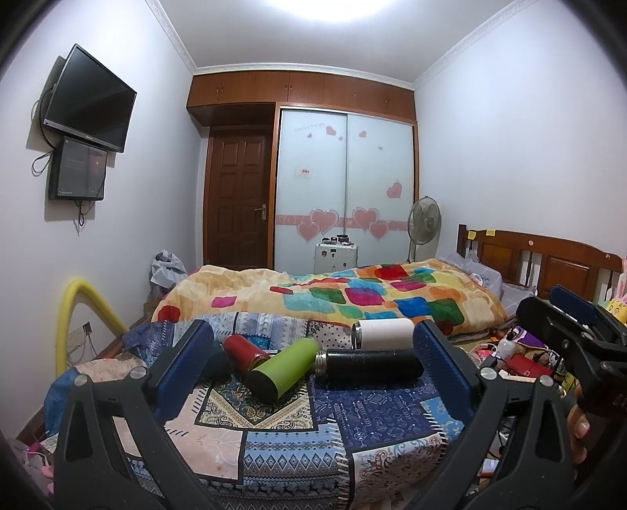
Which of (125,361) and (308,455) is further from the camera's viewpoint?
(125,361)

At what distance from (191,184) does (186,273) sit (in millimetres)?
1287

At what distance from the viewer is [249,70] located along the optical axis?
2.011 meters

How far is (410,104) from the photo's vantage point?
7.477 feet

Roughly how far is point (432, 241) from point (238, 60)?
2808mm

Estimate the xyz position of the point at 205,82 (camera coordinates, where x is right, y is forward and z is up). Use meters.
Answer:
(-1.211, 1.992, 1.900)

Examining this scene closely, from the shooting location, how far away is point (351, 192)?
238.7cm

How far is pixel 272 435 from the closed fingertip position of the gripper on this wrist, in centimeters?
27.1

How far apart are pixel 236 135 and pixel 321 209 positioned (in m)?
1.564

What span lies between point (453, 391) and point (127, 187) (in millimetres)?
1906

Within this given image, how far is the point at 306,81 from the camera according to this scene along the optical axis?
6.963 ft

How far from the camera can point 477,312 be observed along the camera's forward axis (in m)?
0.897

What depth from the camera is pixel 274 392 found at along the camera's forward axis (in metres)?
0.333

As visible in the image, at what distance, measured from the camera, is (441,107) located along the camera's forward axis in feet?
5.894

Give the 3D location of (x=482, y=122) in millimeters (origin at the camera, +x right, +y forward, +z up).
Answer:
(1282, 1295, 986)

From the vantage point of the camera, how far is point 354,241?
2.446 meters

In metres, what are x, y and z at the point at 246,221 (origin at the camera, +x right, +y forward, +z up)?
(-0.837, 2.909, 0.396)

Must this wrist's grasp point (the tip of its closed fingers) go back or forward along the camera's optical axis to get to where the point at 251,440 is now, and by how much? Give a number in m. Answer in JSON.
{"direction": "forward", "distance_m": 0.123}

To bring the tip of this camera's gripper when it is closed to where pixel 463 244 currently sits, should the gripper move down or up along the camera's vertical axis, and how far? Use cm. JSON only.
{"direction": "up", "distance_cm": 10.1}

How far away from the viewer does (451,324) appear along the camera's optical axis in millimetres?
861

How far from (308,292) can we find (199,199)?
248.7cm

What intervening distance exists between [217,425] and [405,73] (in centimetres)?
305.6

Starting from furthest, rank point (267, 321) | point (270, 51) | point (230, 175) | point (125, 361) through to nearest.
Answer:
point (230, 175)
point (270, 51)
point (267, 321)
point (125, 361)

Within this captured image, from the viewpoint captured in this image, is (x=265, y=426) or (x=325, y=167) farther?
(x=325, y=167)

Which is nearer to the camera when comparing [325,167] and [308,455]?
[308,455]

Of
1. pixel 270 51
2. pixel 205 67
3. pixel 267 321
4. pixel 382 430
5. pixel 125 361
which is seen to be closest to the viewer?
pixel 382 430

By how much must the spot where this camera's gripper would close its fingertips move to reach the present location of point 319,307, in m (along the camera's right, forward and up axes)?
(0.022, 0.703, -0.158)
